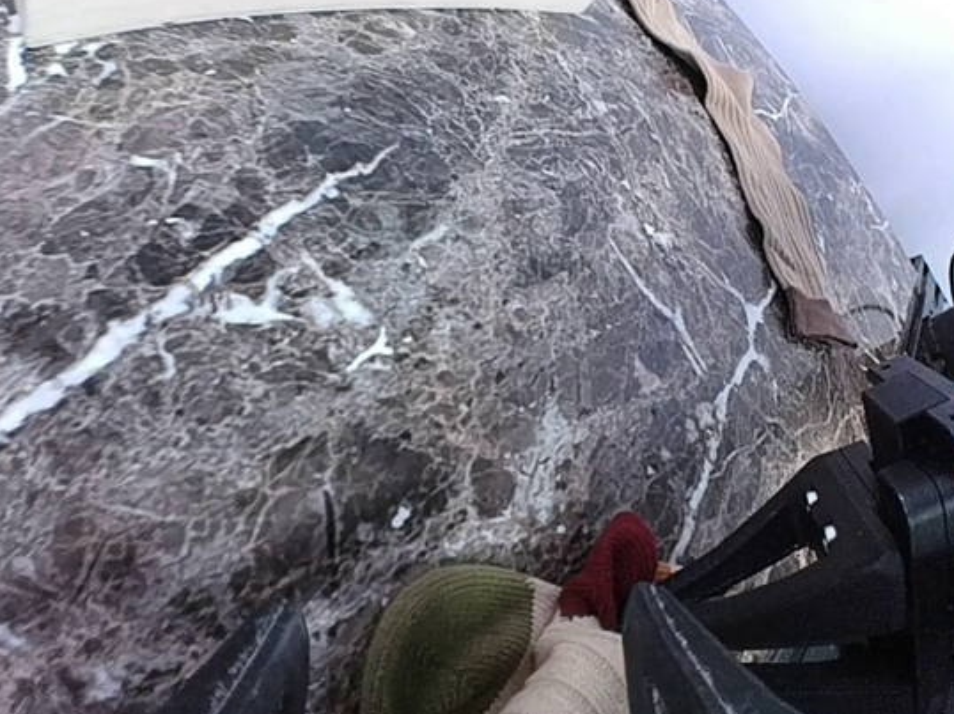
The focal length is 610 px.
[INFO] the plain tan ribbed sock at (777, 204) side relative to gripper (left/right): Right
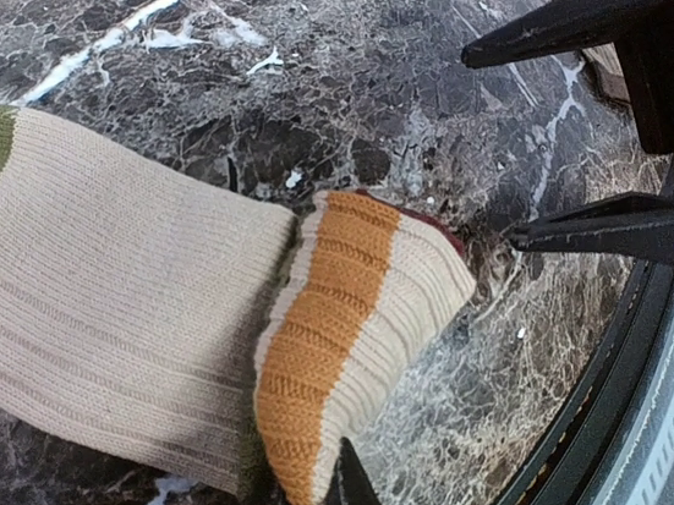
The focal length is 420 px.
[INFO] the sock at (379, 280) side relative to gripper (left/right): Right
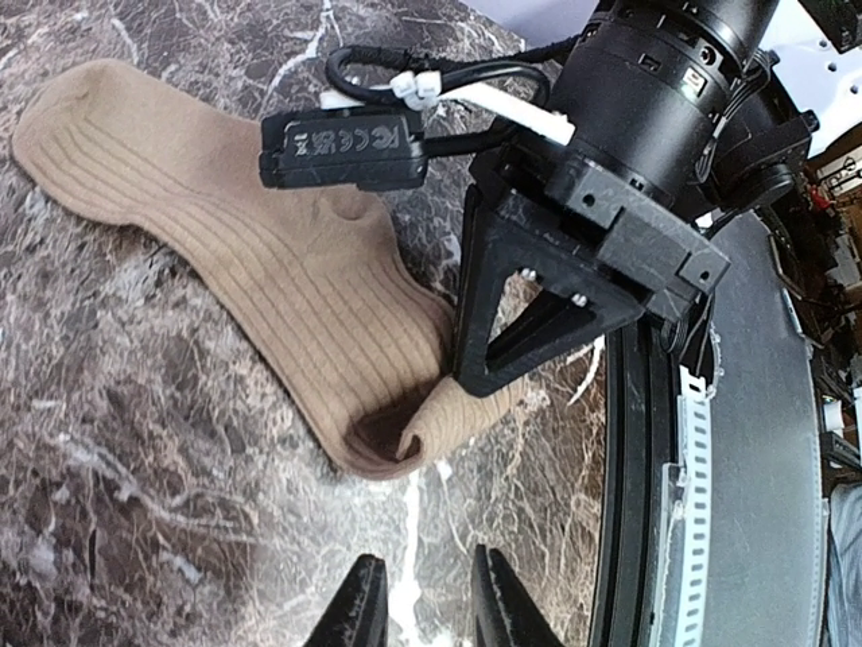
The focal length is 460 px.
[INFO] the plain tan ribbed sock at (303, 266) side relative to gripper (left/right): Left
